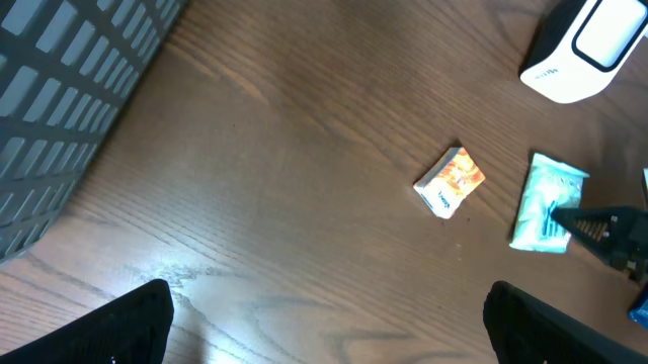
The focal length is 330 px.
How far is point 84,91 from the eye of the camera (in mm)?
265

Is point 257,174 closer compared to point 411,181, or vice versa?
point 257,174

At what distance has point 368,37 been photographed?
1.279 feet

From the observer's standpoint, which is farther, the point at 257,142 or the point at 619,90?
the point at 619,90

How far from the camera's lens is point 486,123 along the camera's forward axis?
430 mm

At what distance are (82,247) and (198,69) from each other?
0.710 ft

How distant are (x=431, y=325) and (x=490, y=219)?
0.518 ft

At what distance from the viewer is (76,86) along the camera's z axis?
25.3 cm

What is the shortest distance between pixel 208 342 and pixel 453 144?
373mm

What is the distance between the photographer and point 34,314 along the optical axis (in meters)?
0.318

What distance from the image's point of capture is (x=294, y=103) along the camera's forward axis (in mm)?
372

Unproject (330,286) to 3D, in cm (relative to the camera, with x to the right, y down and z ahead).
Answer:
(0.5, 12.2, 38.7)

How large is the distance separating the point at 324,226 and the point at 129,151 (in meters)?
0.222

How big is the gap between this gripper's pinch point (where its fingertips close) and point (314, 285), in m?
0.300

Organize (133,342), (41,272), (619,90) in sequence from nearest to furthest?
(133,342) < (41,272) < (619,90)

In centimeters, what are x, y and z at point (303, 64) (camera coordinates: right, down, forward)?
(-2.7, -13.5, 37.3)

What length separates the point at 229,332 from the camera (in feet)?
1.186

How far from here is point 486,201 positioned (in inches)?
17.06

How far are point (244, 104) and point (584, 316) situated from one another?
22.04 inches

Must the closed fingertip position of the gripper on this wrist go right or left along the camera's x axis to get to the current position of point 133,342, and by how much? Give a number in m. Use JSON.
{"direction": "left", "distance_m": 0.046}

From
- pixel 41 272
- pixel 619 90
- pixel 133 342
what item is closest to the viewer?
pixel 133 342

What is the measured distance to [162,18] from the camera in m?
0.315

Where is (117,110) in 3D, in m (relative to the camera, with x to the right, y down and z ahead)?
(-0.208, -0.072, 0.324)

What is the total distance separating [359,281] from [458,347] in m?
0.168

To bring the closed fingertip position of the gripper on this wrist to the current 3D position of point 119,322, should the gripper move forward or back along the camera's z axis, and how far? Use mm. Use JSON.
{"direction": "back", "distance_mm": 22}

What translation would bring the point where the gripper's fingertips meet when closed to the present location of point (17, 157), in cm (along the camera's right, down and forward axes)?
(-22.0, -5.2, 13.7)
